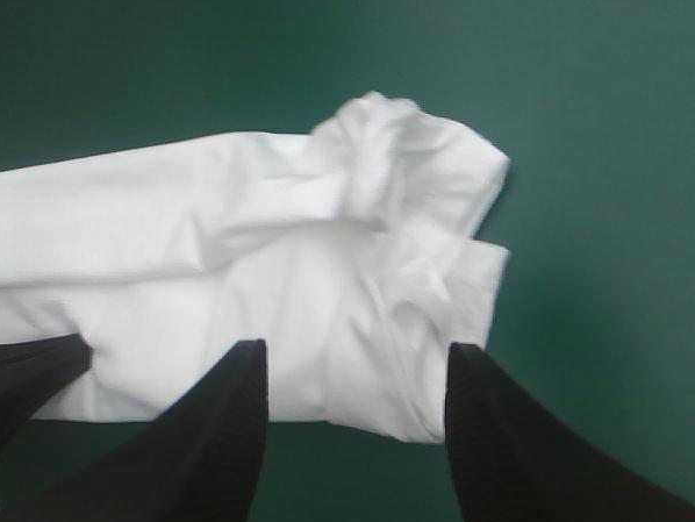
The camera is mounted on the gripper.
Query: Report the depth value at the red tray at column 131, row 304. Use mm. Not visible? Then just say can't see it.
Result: can't see it
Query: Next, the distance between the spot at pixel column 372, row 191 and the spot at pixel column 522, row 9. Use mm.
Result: 132
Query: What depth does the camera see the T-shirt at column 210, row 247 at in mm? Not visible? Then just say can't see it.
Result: 332
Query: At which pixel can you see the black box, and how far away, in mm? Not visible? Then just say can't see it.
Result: can't see it
